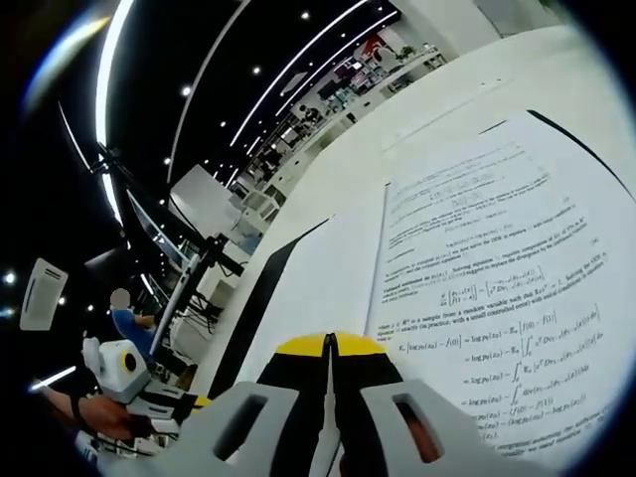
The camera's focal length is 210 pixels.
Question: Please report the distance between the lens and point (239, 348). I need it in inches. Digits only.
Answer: 10.1

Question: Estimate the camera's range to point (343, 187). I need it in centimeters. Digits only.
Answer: 36.3

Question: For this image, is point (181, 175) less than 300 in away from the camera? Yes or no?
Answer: Yes.

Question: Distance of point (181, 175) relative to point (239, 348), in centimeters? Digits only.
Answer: 525.6

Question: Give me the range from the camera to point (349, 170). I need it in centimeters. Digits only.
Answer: 40.4

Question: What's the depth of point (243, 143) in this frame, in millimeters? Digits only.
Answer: 4955

